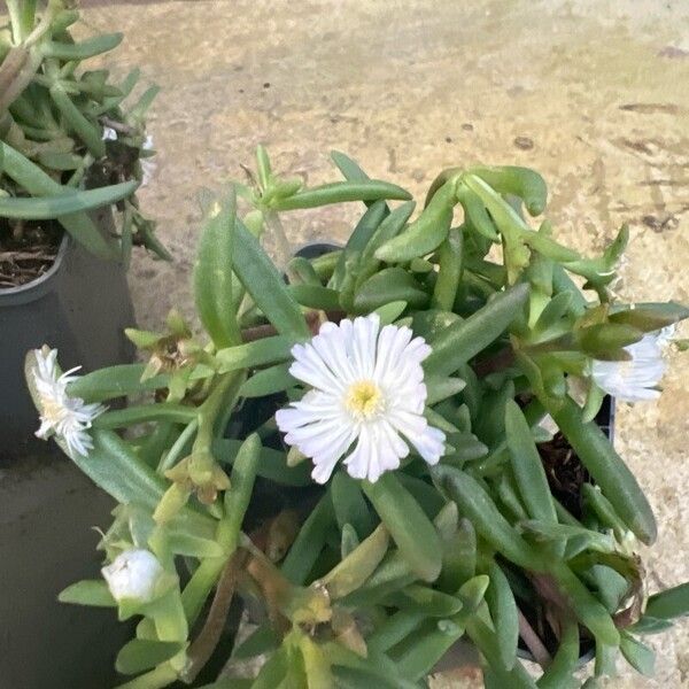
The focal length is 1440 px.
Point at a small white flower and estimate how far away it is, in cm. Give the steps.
Pixel: (361, 400)
Opposite edges: (358, 478), (363, 318)
Span in the image = √((363 - 358)² + (478 - 318)²) = 160 px
Actual span ≈ 3.5 cm
Distance = focal length · actual span / span in the image = 1440 · 3.5 / 160 = 31.5 cm
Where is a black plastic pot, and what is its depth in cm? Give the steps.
Pixel: (609, 432)
Opposite edges: (579, 664), (611, 397)
Span in the image = √((611 - 579)² + (664 - 397)²) = 269 px
Actual span ≈ 7.4 cm
Distance = focal length · actual span / span in the image = 1440 · 7.4 / 269 = 39.6 cm
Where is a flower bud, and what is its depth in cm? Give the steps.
Pixel: (133, 575)
Opposite edges: (107, 582), (162, 567)
Span in the image = √((162 - 107)² + (582 - 567)²) = 57 px
Actual span ≈ 1.2 cm
Distance = focal length · actual span / span in the image = 1440 · 1.2 / 57 = 30.3 cm
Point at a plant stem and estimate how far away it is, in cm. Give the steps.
Pixel: (215, 617)
Opposite edges: (188, 682), (242, 550)
Span in the image = √((242 - 188)² + (682 - 550)²) = 143 px
Actual span ≈ 3.4 cm
Distance = focal length · actual span / span in the image = 1440 · 3.4 / 143 = 34.2 cm
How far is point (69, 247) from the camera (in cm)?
42.1
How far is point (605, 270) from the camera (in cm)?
35.3
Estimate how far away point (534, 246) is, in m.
0.353
